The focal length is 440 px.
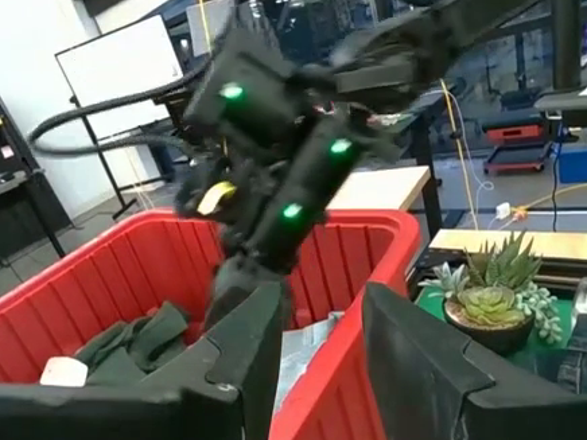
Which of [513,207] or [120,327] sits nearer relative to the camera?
[120,327]

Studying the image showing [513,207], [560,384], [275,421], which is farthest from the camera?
[513,207]

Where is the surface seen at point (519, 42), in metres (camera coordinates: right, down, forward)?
(1.506, -1.189, 3.001)

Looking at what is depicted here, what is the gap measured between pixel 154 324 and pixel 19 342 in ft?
0.507

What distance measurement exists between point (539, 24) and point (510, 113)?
1.861 ft

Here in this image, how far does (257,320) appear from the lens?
0.269 ft

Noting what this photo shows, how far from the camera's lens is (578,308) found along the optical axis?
0.497 meters

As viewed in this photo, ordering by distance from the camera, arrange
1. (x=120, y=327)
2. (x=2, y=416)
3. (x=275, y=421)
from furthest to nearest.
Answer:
(x=120, y=327) > (x=275, y=421) > (x=2, y=416)

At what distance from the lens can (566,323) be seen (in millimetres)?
532

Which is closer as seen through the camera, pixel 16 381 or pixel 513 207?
pixel 16 381

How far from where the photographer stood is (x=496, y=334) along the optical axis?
492mm

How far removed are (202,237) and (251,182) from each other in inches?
12.56

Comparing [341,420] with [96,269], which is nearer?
[341,420]

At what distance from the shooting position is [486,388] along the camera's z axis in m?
0.059

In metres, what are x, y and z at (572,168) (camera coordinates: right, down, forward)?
(1.563, -0.286, 2.508)

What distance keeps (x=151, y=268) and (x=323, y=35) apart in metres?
3.305

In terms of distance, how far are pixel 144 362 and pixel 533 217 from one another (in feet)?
7.802

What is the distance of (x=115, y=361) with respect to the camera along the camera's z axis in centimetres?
51.2

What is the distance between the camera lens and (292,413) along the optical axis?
25.8 cm

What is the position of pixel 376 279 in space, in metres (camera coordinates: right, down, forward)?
(0.063, 0.046, 0.340)

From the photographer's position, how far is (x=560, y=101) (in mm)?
867

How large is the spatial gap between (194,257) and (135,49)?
338.9 cm

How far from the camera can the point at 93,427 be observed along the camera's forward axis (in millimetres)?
34
